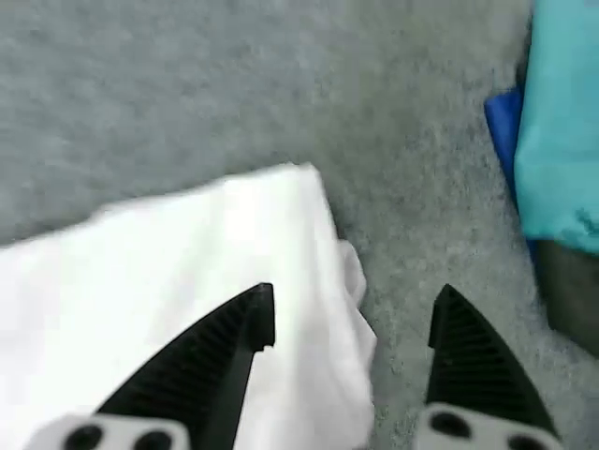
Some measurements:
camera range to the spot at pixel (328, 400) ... 0.22m
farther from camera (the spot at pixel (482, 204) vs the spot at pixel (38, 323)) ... The spot at pixel (482, 204)
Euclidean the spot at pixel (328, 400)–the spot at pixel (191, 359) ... 0.14m
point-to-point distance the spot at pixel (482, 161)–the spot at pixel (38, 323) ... 0.24m
